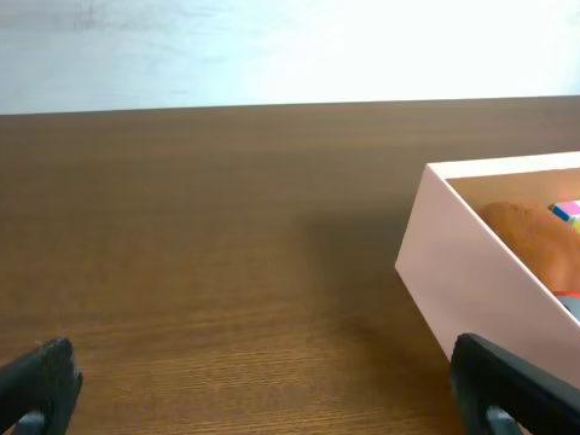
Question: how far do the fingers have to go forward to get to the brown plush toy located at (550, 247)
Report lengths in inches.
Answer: 5.2 in

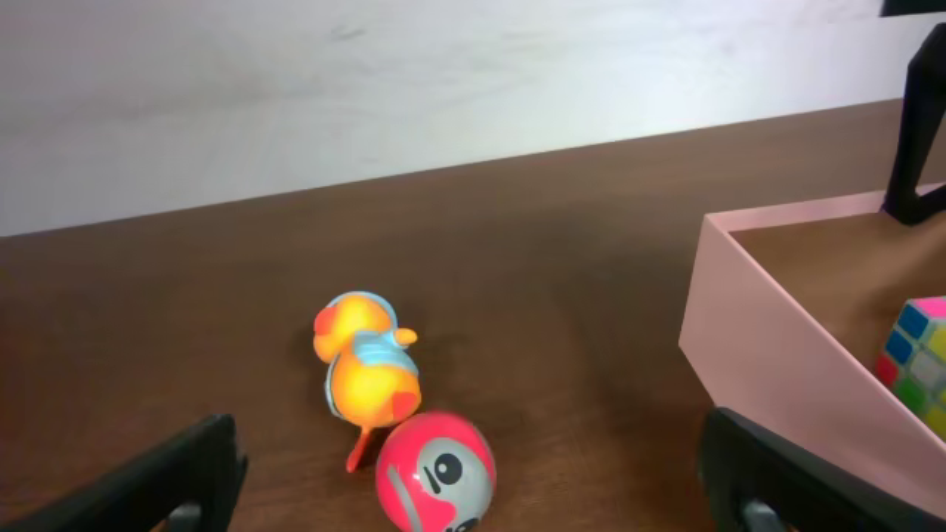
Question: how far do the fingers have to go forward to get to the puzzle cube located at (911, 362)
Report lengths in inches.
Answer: 4.7 in

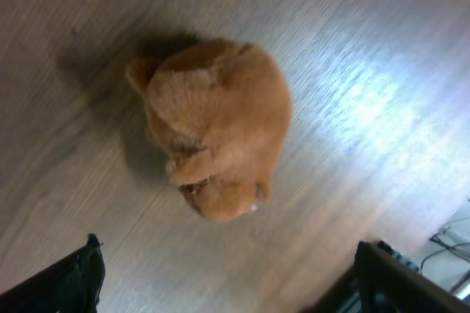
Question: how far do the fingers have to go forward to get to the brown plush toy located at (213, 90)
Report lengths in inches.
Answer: 2.5 in

